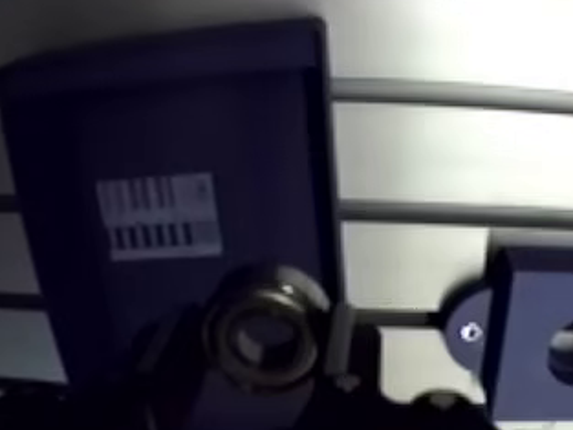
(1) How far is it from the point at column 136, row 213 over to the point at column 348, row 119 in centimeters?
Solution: 9.5
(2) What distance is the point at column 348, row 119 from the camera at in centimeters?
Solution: 27.2
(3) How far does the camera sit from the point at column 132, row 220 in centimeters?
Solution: 29.1
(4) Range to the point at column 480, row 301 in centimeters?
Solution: 28.4
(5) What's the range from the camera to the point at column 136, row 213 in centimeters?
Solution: 28.9
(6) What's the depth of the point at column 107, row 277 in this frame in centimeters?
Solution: 30.2
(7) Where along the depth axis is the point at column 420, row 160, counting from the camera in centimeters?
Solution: 27.5
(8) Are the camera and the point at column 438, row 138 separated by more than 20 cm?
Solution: yep
